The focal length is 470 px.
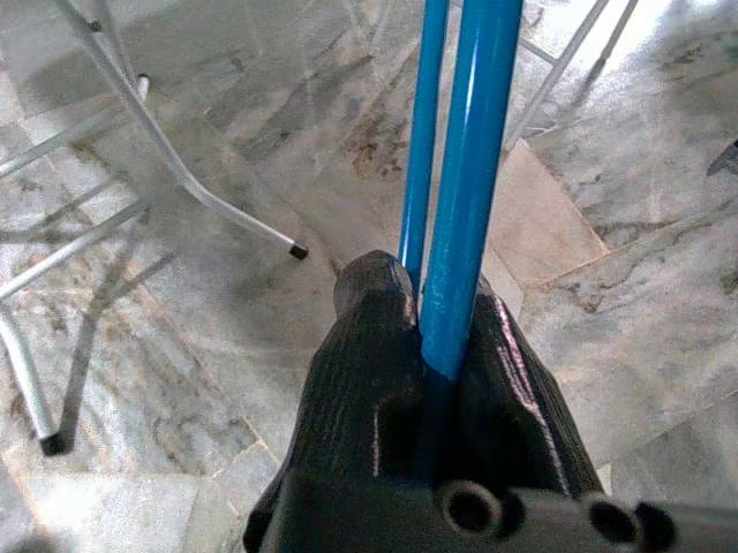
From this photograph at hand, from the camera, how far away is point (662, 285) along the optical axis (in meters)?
0.864

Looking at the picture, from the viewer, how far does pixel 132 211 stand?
2.730 ft

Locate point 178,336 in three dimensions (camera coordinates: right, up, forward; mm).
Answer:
(-312, -110, 773)

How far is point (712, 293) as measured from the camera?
0.862 meters

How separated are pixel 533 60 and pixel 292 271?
2.530ft

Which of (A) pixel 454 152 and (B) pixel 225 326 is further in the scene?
(B) pixel 225 326

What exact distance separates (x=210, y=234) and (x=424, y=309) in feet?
2.783

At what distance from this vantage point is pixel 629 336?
2.667 feet

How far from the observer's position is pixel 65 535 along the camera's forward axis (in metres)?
0.653

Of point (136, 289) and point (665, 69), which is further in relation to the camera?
point (665, 69)

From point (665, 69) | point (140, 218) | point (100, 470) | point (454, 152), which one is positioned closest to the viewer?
point (454, 152)

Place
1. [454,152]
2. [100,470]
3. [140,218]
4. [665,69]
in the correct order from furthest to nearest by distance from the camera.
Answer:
[665,69], [140,218], [100,470], [454,152]

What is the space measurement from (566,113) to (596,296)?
44.4 cm

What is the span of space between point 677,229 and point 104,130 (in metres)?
1.162

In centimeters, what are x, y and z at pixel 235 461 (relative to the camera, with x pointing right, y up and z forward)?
(-19.6, -28.5, 69.8)

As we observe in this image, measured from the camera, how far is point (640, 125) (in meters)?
1.035

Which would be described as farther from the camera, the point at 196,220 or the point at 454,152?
the point at 196,220

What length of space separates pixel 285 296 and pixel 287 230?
13.0cm

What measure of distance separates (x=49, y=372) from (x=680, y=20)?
63.23 inches

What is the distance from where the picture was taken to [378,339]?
0.062 m

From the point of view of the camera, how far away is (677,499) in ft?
2.306

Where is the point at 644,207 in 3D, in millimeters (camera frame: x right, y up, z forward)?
(557, 126, 937)

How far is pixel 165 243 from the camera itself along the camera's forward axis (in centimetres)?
84.5
